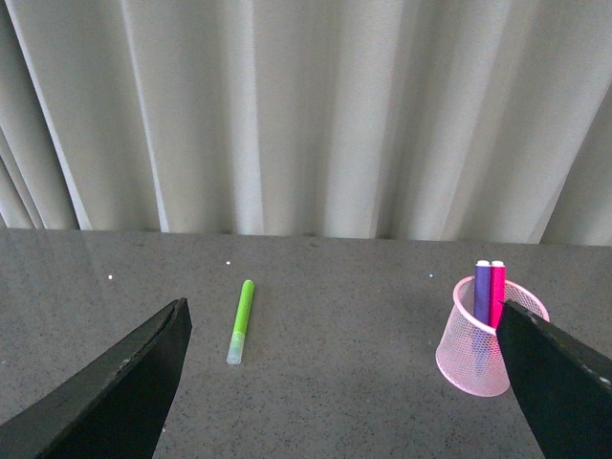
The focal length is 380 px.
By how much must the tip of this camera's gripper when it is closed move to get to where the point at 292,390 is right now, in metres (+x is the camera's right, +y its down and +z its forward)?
(-0.023, 0.140, 0.292)

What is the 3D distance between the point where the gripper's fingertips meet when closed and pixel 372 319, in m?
0.404

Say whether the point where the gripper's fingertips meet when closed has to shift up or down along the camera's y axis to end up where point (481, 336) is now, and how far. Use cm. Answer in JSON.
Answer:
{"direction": "down", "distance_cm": 7.4}

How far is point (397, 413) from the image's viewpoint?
0.378 meters

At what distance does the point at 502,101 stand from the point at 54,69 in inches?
24.37

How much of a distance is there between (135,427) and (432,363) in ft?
1.359

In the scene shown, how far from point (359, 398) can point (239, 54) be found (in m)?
0.443

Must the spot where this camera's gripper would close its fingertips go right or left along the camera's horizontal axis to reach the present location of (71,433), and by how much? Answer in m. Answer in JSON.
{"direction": "left", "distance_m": 0.045}

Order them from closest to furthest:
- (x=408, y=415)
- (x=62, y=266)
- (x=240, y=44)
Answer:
(x=408, y=415)
(x=240, y=44)
(x=62, y=266)

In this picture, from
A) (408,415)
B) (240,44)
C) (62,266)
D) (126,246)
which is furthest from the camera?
(126,246)

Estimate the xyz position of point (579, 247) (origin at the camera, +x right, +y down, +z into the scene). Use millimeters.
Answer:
(487, 22, 671)

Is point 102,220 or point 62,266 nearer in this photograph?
point 62,266

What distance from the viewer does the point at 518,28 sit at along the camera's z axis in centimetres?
48.8

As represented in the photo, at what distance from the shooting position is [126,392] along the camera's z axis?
7.1 centimetres

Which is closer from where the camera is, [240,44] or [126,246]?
[240,44]

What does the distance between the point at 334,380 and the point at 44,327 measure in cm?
34.9

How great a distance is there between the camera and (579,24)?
493mm

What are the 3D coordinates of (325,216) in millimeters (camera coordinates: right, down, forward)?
(34, -32, 665)

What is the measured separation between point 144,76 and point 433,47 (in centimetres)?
39.1

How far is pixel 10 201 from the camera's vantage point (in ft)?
1.975

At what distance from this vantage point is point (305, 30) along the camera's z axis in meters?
0.493

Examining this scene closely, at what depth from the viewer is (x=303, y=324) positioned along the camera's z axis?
1.560 feet

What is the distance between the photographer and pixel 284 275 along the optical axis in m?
0.559

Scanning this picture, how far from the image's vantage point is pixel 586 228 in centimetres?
68.0

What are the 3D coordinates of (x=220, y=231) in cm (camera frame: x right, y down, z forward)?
(-15.3, -0.5, 68.6)

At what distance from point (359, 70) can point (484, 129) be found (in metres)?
0.209
